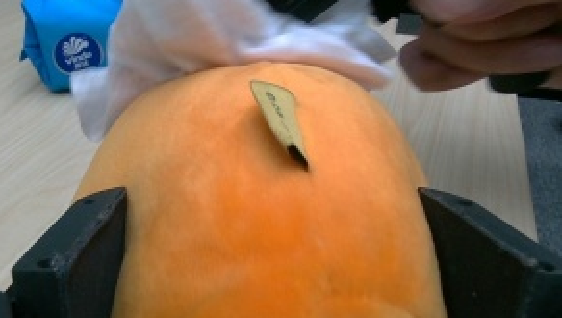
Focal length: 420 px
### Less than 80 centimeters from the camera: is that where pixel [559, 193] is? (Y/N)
N

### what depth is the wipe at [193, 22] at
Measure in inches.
It's 4.3 inches away.

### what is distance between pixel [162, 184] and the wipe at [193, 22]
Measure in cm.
It comes to 4.9 centimeters.

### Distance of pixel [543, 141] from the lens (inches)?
I'd say 53.1 inches.

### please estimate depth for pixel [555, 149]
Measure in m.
Close to 1.321 meters.

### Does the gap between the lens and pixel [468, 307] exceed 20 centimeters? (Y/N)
N

